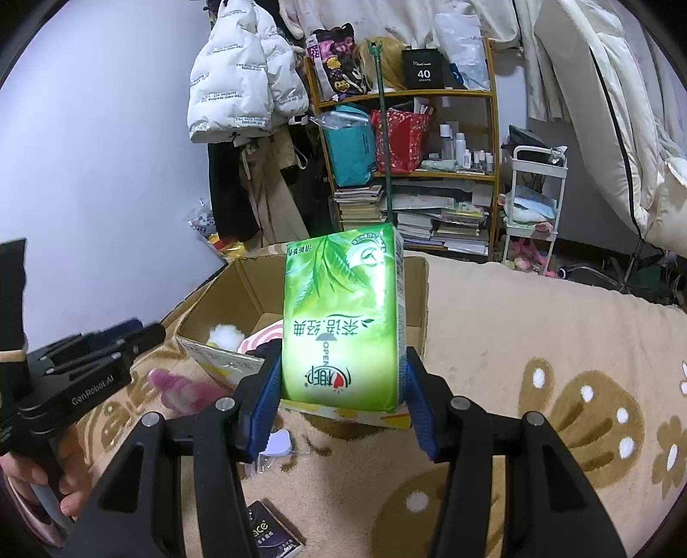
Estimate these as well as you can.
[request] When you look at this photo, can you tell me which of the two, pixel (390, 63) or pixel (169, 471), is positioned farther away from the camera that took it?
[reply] Pixel (390, 63)
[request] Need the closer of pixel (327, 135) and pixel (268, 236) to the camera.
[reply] Pixel (327, 135)
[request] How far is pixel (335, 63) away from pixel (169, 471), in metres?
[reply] 1.108m
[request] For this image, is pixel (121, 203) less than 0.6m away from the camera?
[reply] Nope
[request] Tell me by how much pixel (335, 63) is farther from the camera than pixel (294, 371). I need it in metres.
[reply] 0.625m
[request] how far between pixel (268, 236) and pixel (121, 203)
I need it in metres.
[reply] 0.727m
